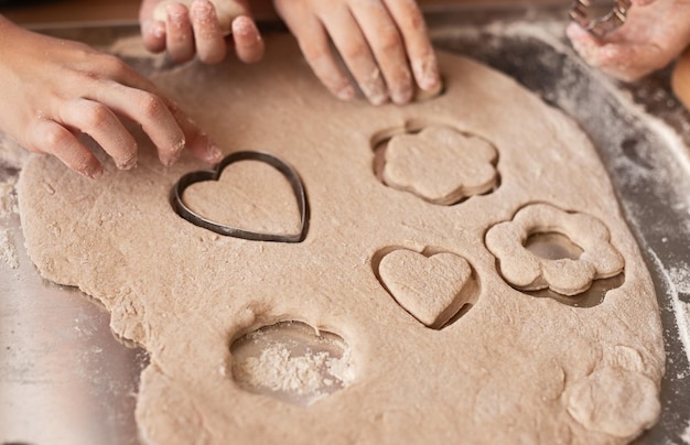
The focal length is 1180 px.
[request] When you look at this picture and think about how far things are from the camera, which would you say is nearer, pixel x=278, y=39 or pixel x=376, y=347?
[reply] pixel x=376, y=347
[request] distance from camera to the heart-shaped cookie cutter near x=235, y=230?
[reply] 544mm
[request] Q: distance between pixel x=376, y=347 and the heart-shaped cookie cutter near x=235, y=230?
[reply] 91mm
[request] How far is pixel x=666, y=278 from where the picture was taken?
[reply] 562mm
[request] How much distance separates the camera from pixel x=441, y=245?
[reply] 549mm
